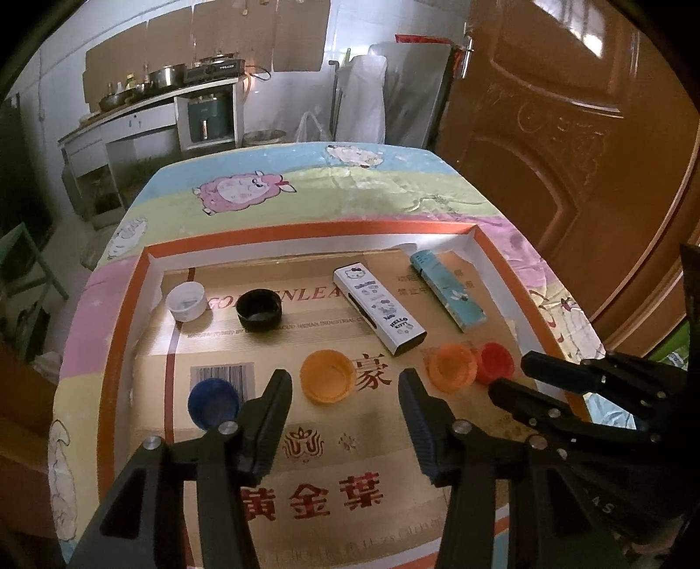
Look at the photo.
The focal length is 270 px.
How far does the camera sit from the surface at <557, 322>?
210 mm
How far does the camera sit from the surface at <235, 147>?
1248 mm
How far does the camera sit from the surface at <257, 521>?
99 mm
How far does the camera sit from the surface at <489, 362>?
158 mm
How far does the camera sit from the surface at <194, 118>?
1039 mm
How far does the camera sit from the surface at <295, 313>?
179 mm
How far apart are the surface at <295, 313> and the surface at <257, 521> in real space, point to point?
133 mm
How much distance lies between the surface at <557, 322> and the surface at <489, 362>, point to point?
131 mm
